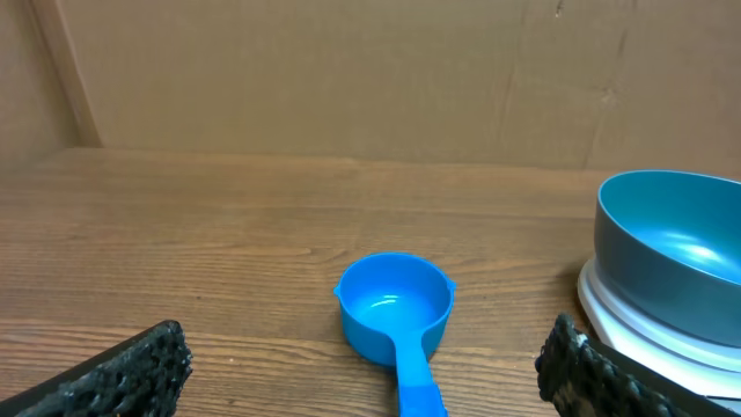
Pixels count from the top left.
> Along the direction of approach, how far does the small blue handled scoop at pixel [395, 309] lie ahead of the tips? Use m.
~0.18 m
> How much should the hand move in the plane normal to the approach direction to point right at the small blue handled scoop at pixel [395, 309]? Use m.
right: 0.02 m / down: 0.14 m
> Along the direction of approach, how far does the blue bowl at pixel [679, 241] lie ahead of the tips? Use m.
~0.23 m
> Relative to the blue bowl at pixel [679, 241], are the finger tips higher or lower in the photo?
lower
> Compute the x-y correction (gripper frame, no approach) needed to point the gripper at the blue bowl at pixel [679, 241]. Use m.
right: 0.29 m / down: 0.11 m
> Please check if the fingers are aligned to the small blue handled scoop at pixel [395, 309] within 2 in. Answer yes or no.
no
